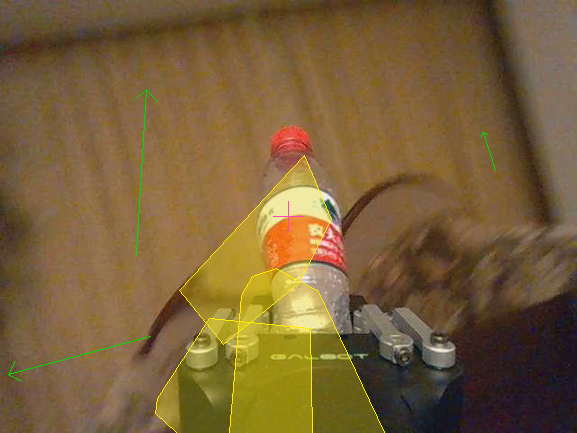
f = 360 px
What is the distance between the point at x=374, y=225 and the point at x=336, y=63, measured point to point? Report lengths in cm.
89

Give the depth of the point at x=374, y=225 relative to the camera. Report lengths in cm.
136

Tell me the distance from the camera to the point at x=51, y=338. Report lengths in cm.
143

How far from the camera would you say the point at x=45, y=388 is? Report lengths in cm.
141

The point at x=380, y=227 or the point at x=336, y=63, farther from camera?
point at x=336, y=63

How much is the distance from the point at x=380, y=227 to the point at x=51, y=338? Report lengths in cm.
139

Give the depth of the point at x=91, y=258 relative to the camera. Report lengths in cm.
149

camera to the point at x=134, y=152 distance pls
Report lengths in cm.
156

